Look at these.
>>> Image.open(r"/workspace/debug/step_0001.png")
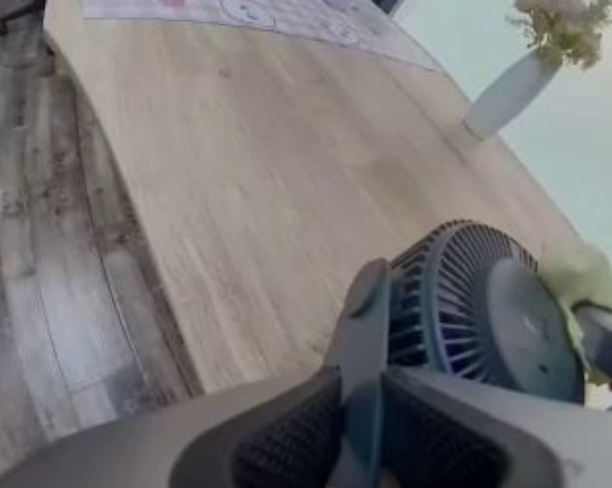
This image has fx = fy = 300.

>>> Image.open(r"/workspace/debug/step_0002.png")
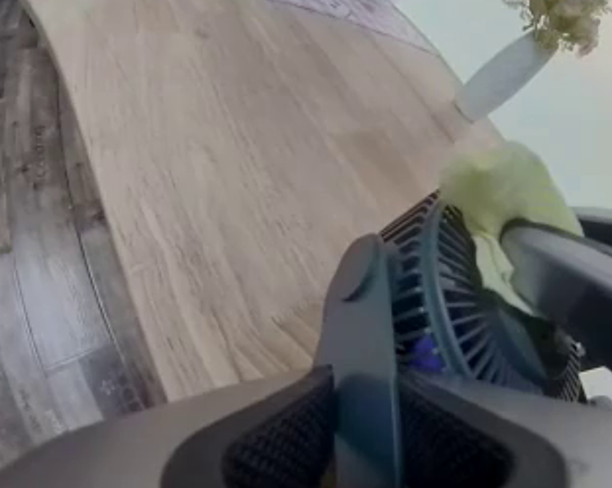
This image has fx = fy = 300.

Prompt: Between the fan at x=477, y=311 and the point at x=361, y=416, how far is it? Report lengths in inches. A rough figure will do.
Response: 2 in

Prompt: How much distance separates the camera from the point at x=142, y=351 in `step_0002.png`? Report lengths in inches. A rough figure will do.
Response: 5 in

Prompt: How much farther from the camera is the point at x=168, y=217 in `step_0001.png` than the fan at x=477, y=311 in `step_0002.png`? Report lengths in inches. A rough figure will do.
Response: 3 in

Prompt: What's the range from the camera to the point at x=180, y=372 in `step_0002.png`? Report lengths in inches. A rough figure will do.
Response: 5 in

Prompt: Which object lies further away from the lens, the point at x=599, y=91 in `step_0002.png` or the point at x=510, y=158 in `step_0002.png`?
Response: the point at x=599, y=91 in `step_0002.png`

